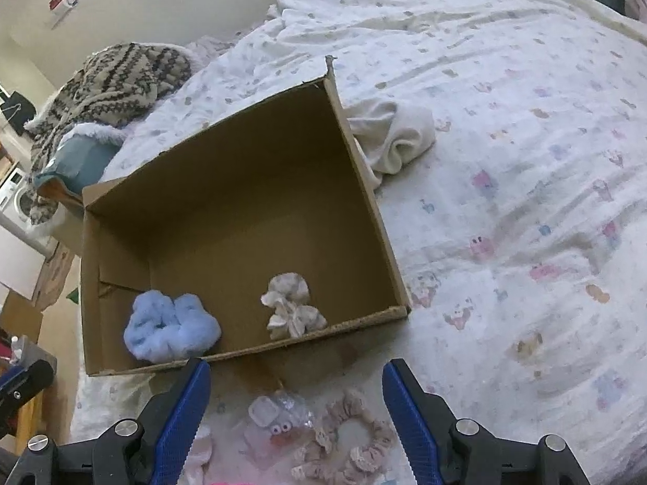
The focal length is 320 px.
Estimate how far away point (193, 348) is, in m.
0.279
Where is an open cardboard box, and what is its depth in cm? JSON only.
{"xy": [369, 193], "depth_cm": 18.6}
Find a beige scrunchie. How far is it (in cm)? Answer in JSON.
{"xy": [291, 310], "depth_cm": 26.8}
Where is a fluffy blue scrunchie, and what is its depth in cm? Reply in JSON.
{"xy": [171, 325], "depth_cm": 28.0}
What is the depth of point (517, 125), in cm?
27.2
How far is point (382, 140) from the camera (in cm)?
30.2
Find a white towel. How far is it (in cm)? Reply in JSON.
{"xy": [393, 137], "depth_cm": 29.0}
